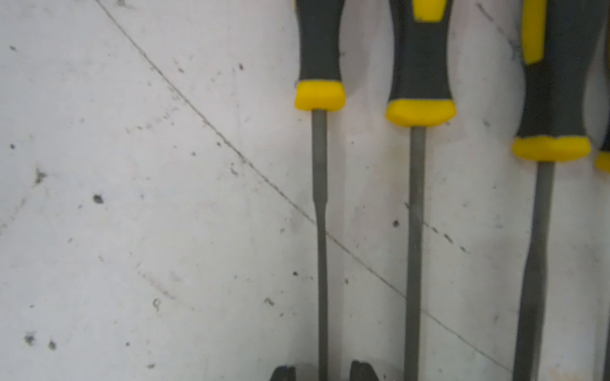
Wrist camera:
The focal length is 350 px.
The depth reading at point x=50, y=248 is 10.0 centimeters.
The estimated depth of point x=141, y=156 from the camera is 9.8 centimeters.
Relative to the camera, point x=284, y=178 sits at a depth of 9.7 centimeters.
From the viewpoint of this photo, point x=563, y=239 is 9.6 centimeters away.
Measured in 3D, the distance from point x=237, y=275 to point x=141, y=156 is 4.1 centimeters.
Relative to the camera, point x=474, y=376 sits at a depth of 9.9 centimeters.
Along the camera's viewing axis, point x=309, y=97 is 8.3 centimeters out.
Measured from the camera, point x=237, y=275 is 9.9 centimeters away.
